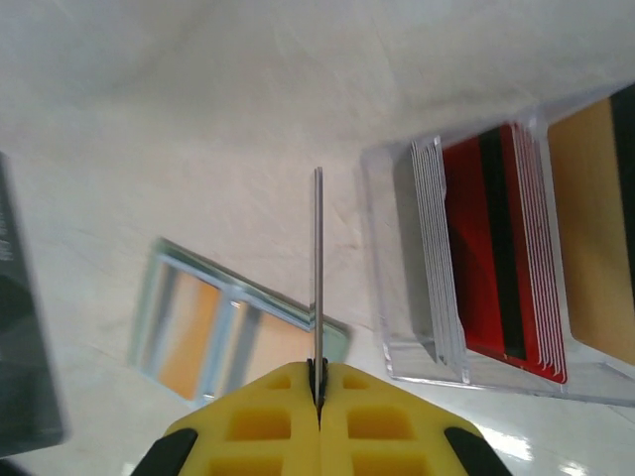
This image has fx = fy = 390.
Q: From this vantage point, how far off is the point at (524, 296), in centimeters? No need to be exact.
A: About 14 cm.
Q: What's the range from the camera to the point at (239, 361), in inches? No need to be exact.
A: About 10 in.
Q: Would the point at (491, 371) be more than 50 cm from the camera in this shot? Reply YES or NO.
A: NO.
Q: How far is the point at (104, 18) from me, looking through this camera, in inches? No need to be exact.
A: About 12 in.
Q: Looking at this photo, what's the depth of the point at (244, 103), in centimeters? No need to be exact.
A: About 25 cm.
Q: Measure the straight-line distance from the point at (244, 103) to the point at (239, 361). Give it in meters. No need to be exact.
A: About 0.17 m.
